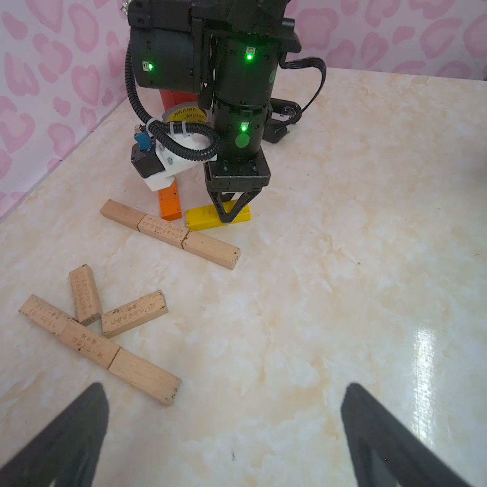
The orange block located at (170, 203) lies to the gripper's left.
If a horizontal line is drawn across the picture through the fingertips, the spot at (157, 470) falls below it.
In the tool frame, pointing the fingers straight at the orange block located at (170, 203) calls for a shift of 8.0 cm left and 4.9 cm down.
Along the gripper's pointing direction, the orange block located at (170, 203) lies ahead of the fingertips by 32.4 cm.
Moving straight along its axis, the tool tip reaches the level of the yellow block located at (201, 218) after 29.4 cm.
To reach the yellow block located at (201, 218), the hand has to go left.
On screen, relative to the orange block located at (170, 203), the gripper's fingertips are lower.
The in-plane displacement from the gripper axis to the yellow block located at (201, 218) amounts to 3.3 cm left and 5.8 cm down.
